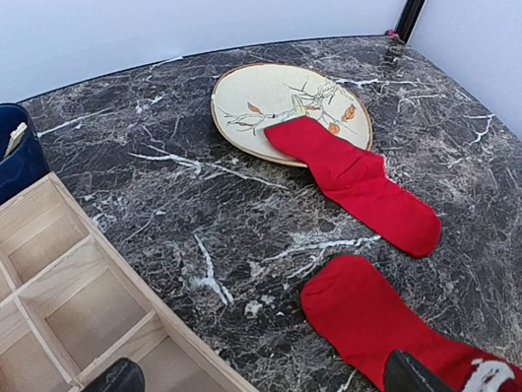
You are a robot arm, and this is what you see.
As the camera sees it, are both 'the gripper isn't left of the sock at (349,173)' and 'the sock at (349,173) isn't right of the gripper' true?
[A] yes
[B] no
[B]
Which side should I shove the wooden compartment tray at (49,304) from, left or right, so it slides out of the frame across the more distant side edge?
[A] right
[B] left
[B]
